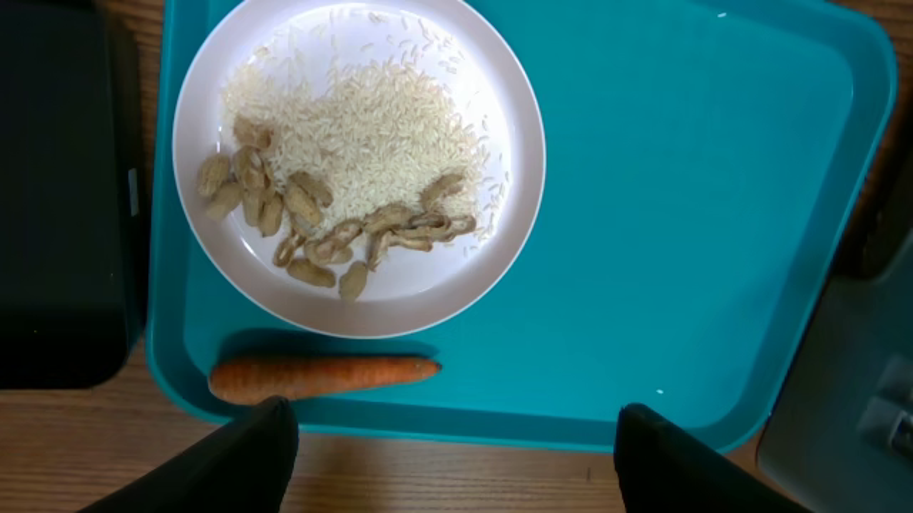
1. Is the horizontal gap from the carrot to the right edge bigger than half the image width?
yes
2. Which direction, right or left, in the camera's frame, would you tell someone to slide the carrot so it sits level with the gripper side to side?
right
